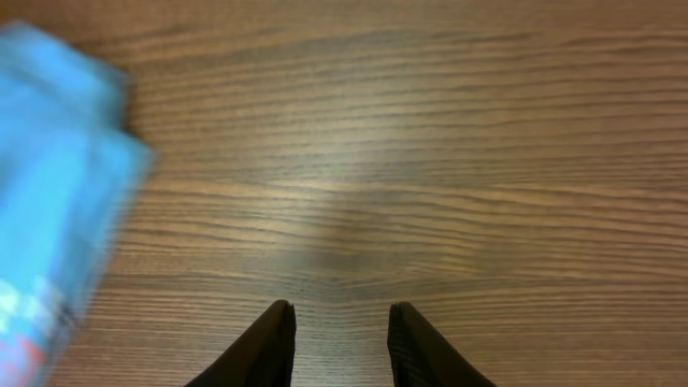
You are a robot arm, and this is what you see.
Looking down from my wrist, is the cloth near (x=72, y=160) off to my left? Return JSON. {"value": true}
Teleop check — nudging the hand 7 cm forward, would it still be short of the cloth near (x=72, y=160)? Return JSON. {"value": true}
